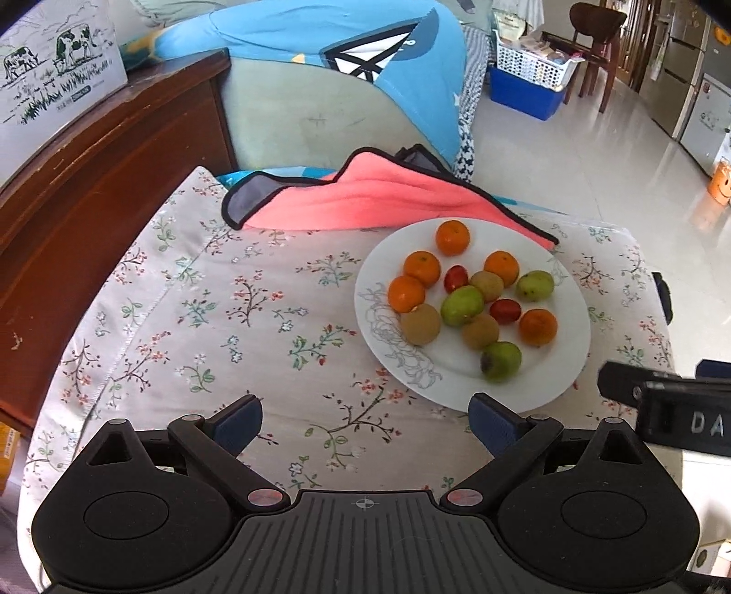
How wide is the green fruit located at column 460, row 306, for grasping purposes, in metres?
0.025 metres, roughly.

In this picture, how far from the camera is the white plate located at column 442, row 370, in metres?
Its depth is about 0.241 metres.

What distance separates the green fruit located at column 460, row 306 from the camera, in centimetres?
Roughly 25.3 centimetres.

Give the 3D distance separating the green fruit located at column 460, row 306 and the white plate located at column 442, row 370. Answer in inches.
The distance is about 2.0 inches.

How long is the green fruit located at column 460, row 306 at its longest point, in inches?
Around 1.4 inches long.

